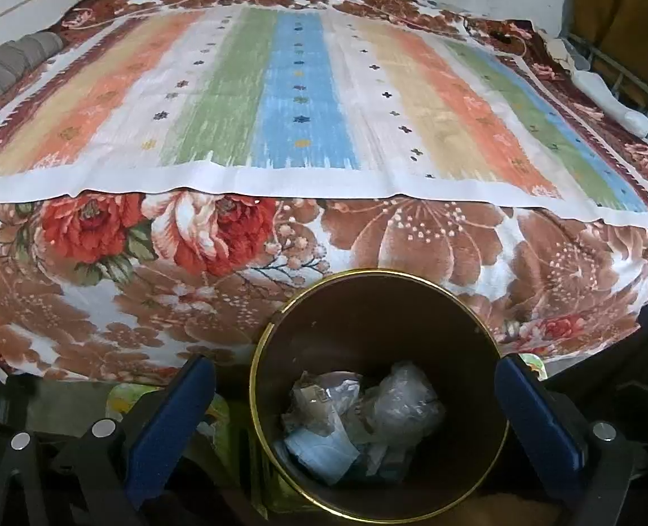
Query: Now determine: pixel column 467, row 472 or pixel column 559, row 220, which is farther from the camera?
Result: pixel column 559, row 220
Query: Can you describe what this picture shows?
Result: A dark, gold-rimmed bin with crumpled plastic inside sits between two blue gripper pads, in front of a bed covered with floral fabric and a colorful striped cloth.
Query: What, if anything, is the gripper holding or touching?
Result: Apparently the round, gold-rimmed bin
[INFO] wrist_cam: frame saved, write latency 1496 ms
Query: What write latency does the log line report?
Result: 1496 ms
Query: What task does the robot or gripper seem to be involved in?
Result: It seems to be collecting trash in a bin beside a bed.
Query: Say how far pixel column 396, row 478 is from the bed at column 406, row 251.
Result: approximately 11.2 inches
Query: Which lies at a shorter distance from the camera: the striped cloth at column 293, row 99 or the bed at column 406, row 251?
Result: the bed
